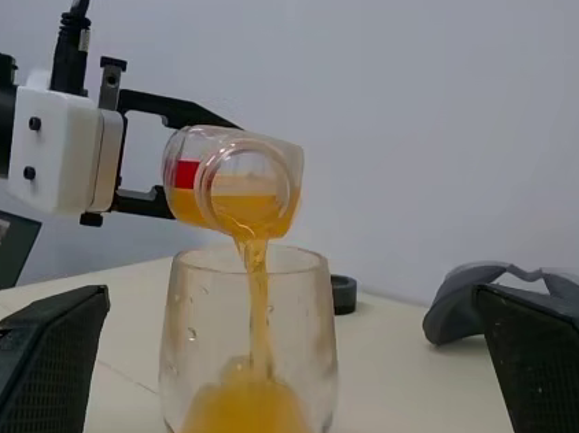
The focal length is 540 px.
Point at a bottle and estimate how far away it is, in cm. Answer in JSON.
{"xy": [232, 181], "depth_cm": 20.7}
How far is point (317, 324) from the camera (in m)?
0.201
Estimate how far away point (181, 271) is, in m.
0.191
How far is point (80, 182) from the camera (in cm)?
20.7
